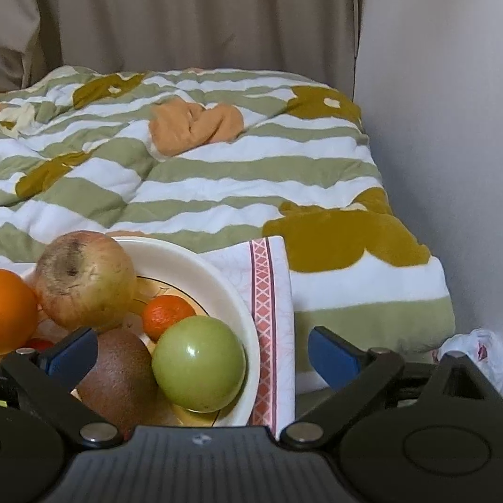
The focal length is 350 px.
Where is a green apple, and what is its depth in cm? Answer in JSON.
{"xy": [200, 363], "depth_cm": 17.9}
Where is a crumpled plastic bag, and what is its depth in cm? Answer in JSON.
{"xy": [477, 349], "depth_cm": 44.0}
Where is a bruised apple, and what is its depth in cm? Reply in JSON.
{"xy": [88, 278], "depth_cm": 21.1}
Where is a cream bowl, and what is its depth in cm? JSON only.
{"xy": [212, 288], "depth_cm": 24.3}
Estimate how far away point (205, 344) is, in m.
0.184
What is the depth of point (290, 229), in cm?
46.2
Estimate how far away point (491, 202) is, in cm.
45.5
